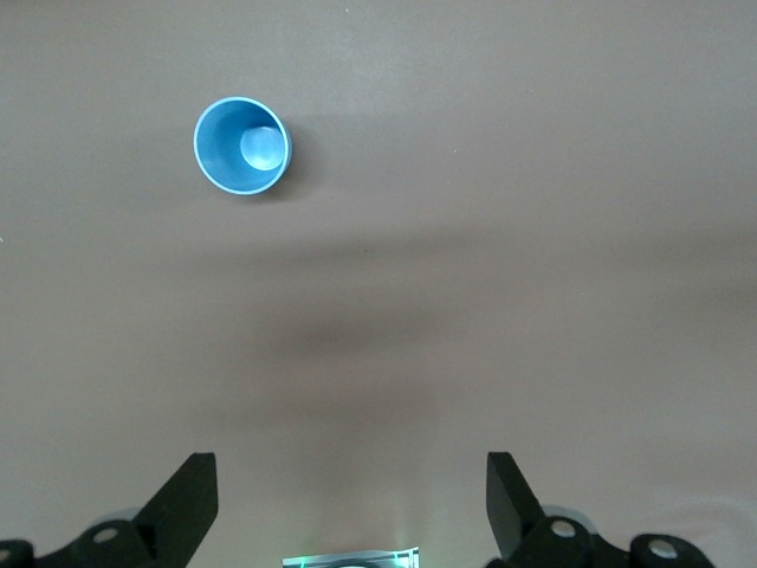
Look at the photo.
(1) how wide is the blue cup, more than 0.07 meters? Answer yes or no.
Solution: yes
